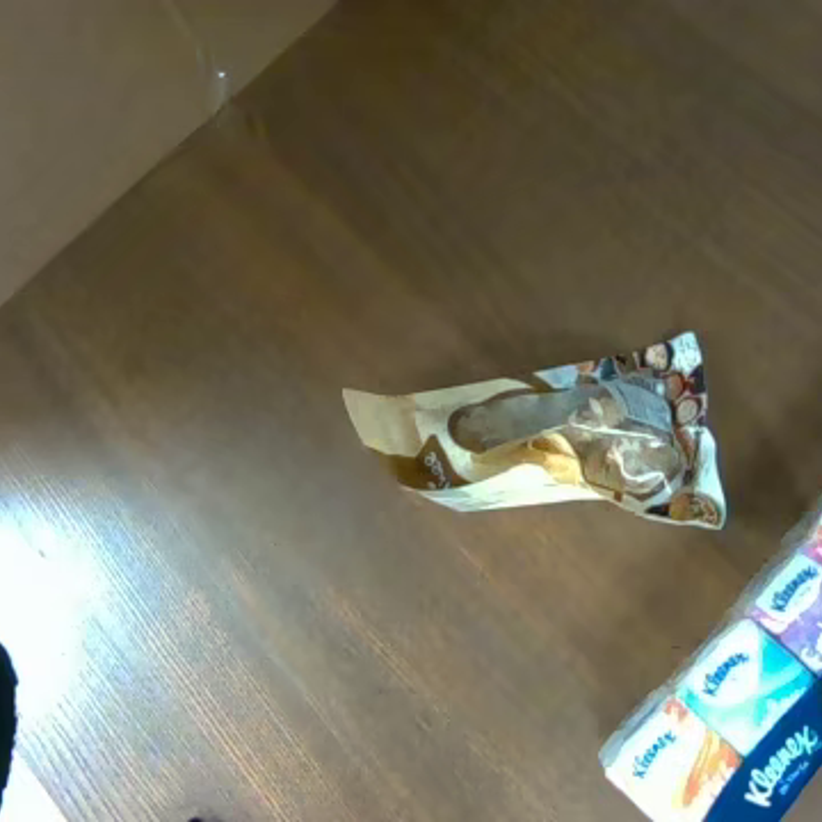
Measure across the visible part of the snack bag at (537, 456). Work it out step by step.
True span ≈ 17.4 cm
Endpoints: (399, 480), (705, 429)
Span in the image = √((705 − 399)² + (480 − 429)²) = 310 px
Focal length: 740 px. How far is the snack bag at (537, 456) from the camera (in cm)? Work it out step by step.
Depth = focal length × true span ÷ span in the image = 740 × 17.4 ÷ 310 = 41.5 cm
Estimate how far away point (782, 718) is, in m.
0.35
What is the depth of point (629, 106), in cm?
51.2
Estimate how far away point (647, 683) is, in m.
0.42
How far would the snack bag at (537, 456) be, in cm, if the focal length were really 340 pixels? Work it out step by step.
Depth = focal length × true span ÷ span in the image = 340 × 17.4 ÷ 310 = 19.1 cm
